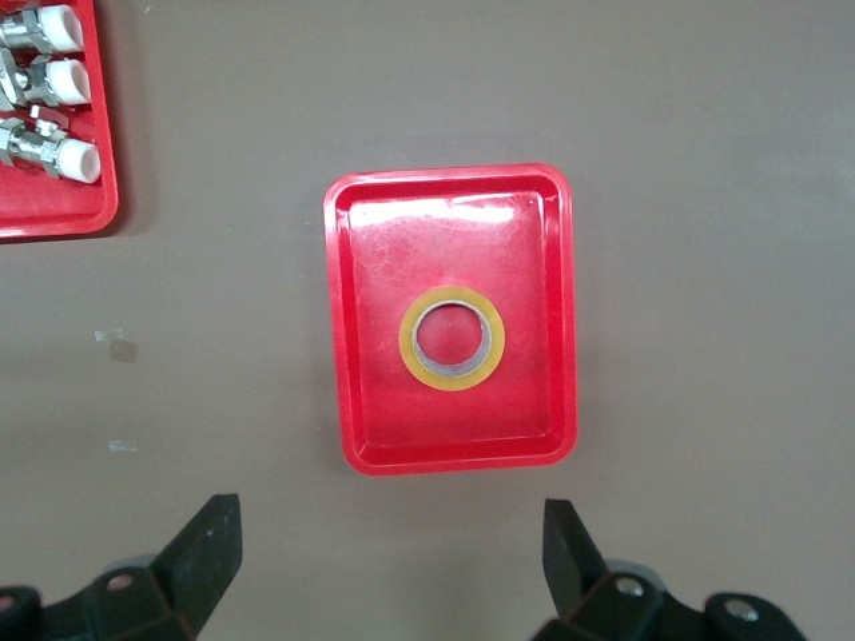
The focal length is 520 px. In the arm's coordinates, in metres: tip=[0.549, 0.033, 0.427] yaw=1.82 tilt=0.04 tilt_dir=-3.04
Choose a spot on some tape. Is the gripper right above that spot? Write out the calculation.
Tape: at (458, 377)
Going straight down, the gripper lands at: (415, 351)
Offset right in the image: about 0.046 m
Offset up in the image: about -0.028 m
Image right, in the arm's axes = (cos(yaw), sin(yaw)) = (cos(1.82), sin(1.82)) = (-0.247, 0.969)
Image up, in the arm's axes = (-sin(yaw), cos(yaw)) = (-0.969, -0.247)
Move = offset right * image right + offset up * image up = 0.046 * (-0.247, 0.969) + (-0.028) * (-0.969, -0.247) = (0.016, 0.051) m
Target = tip + move = (0.549, 0.033) + (0.016, 0.051) = (0.565, 0.084) m
Length of the move = sqrt(0.016^2 + 0.051^2) = 0.053 m
Lined up (within 0.02 m)? 0.053 >= 0.02, so no
